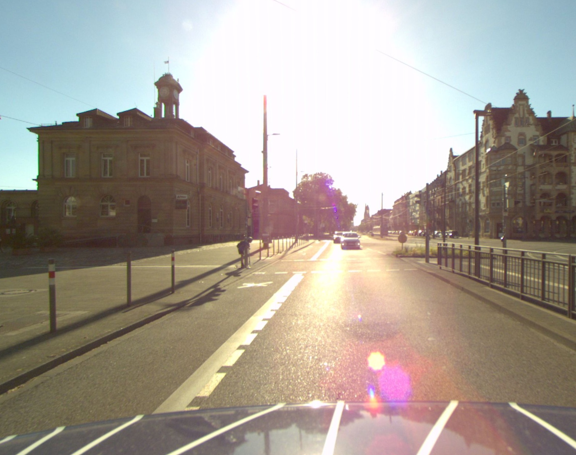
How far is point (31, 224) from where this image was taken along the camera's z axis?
113 feet

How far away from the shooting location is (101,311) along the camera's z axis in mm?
7706

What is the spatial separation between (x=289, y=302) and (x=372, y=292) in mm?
2257

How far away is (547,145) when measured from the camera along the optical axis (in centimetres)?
5004

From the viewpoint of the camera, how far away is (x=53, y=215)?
33.3 metres

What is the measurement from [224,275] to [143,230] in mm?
21659

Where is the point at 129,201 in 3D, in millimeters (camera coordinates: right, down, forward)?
(-13947, -2301, 33257)

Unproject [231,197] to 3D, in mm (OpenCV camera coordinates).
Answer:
(-6595, -3726, 43910)

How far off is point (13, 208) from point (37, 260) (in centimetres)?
2395

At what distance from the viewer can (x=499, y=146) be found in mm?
52051

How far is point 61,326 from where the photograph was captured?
6558 mm

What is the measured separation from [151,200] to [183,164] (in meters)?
4.52

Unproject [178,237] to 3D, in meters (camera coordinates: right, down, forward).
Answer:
(-9.40, 0.99, 32.00)

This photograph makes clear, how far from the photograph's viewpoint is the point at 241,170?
49.7 m

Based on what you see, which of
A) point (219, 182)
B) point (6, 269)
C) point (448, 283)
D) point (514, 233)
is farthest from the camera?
point (514, 233)

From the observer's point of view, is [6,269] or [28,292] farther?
[6,269]

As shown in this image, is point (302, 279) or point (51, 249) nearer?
point (302, 279)

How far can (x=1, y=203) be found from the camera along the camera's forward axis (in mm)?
40622

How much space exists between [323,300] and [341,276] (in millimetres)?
4036

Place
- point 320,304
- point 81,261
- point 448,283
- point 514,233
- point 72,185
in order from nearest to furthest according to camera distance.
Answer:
point 320,304 → point 448,283 → point 81,261 → point 72,185 → point 514,233

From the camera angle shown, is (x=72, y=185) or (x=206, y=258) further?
(x=72, y=185)

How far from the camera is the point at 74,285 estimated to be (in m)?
11.7

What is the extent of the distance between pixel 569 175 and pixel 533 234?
10958mm
